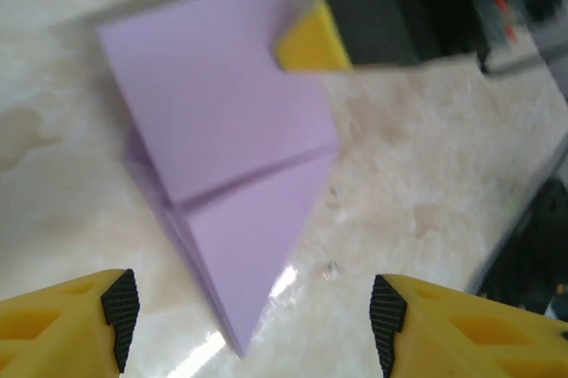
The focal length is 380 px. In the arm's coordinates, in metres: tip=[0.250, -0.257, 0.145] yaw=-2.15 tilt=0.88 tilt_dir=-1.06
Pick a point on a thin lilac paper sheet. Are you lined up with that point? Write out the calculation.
Thin lilac paper sheet: at (233, 144)
Where the gripper would land if lowered straight down: (132, 278)
Error right in the picture ≈ 0.035 m
Error up in the picture ≈ 0.068 m
Picture right, in the arm's axes = (cos(yaw), sin(yaw)) = (cos(-2.15), sin(-2.15)) = (-0.547, -0.837)
Picture up, in the arm's axes = (-sin(yaw), cos(yaw)) = (0.837, -0.547)
Move = error right · picture right + error up · picture up = 0.035 · (-0.547, -0.837) + 0.068 · (0.837, -0.547) = (0.038, -0.066) m
Goal = tip + move = (0.250, -0.257) + (0.038, -0.066) = (0.288, -0.323) m
Length of the move = √(0.038² + (-0.066)²) = 0.076 m
Lined up (within 0.02 m)? 0.076 ≥ 0.02, so no
